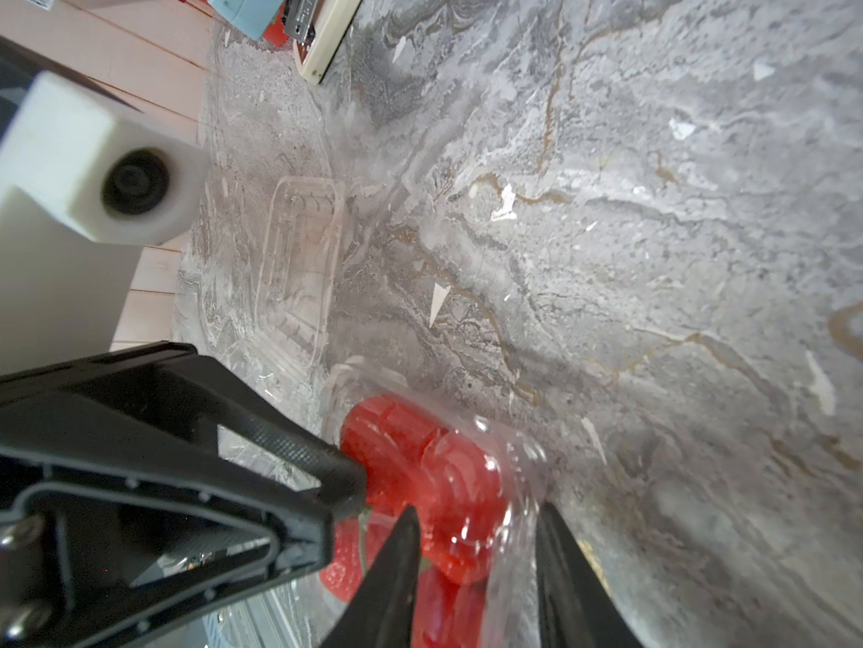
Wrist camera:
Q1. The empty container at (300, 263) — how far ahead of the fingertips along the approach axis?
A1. The empty container at (300, 263): 18.3 cm.

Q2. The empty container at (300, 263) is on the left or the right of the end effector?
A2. Left, no doubt.

